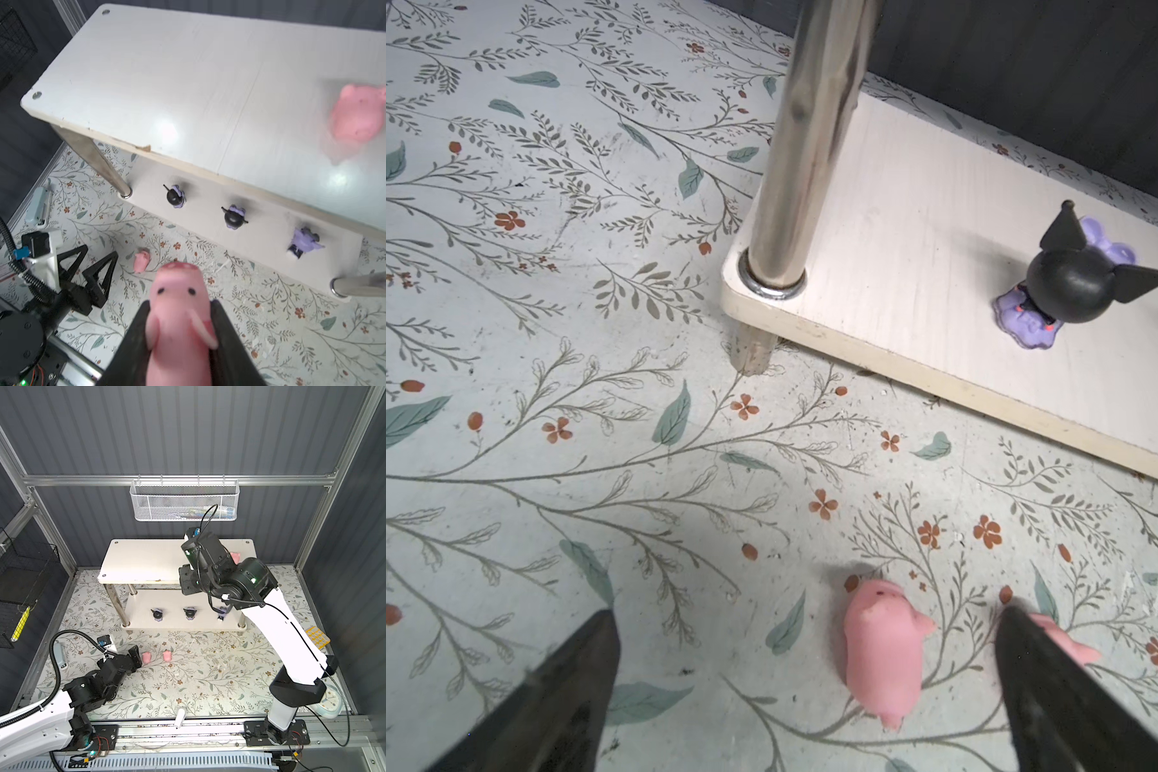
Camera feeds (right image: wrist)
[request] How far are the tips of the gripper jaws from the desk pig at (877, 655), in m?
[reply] approx 0.091 meters
